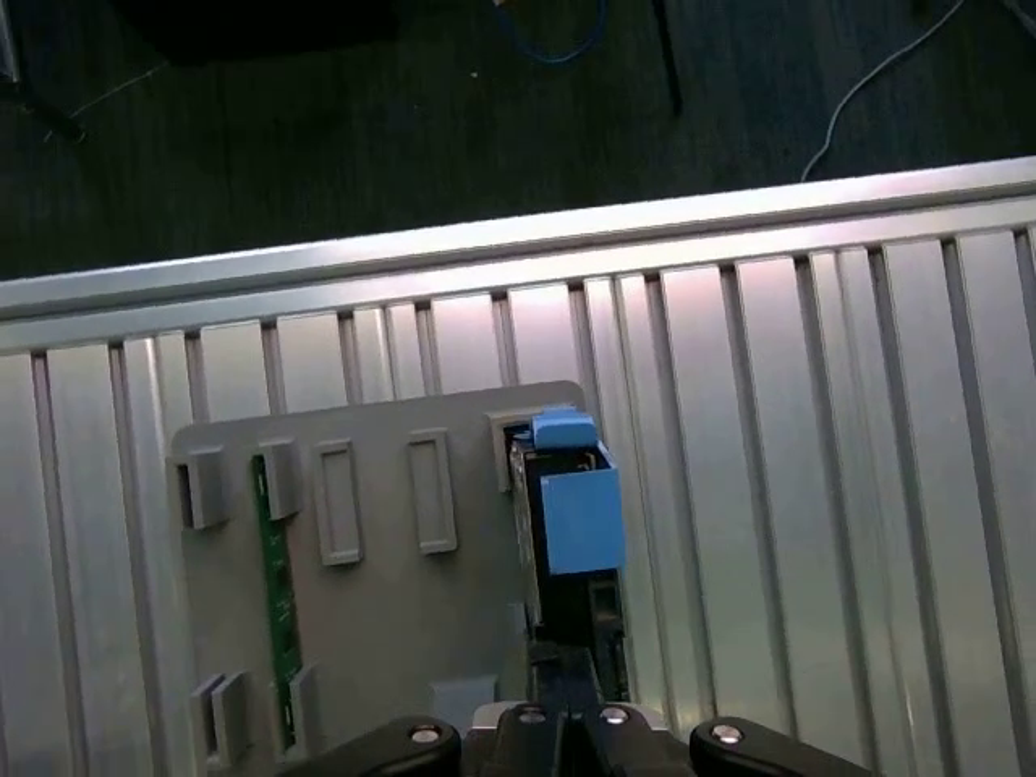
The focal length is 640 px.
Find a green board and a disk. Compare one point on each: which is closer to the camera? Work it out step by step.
Green board: at (274, 568), depth ~ 29.5 cm
Disk: at (568, 517), depth ~ 16.6 cm
Depths: 16.6 < 29.5
Answer: disk
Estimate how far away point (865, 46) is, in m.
1.181
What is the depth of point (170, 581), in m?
0.318
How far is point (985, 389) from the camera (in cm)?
33.0
